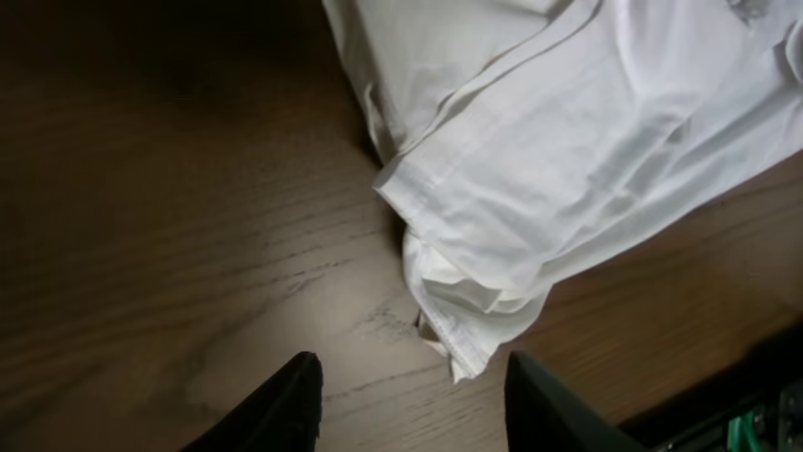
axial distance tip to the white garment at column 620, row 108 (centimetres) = 13
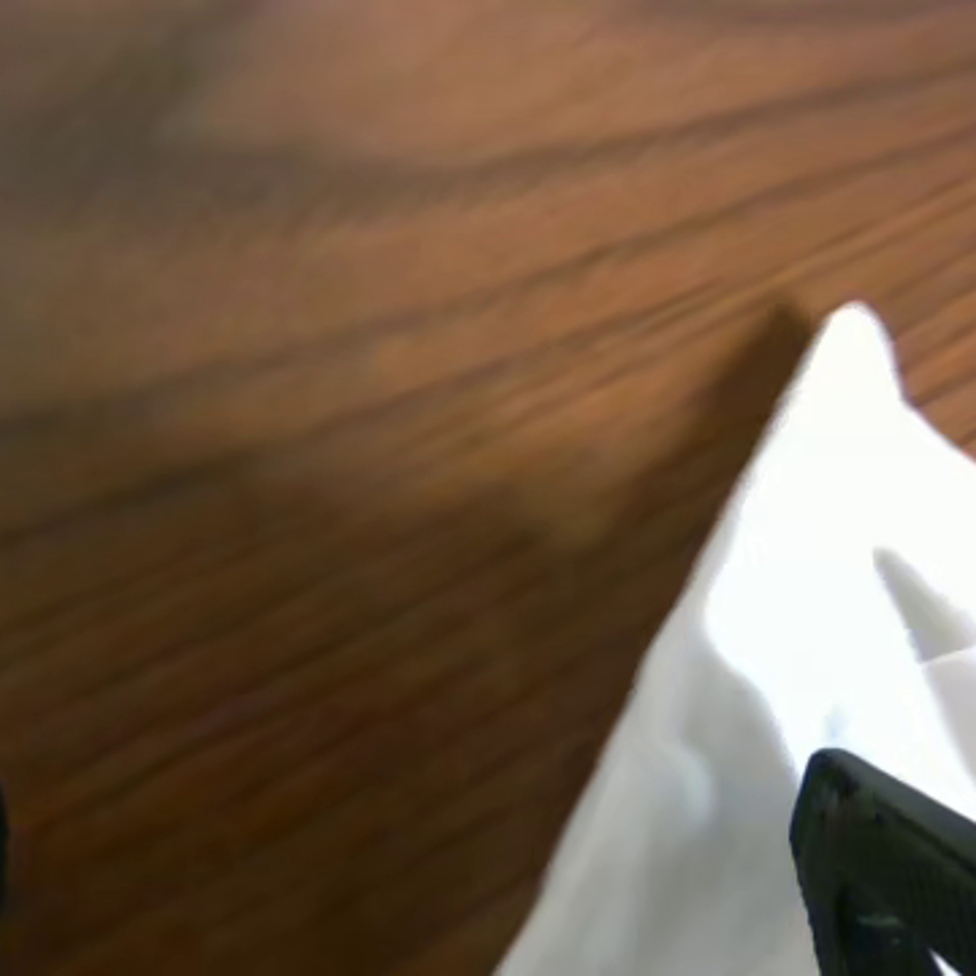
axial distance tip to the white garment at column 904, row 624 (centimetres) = 3
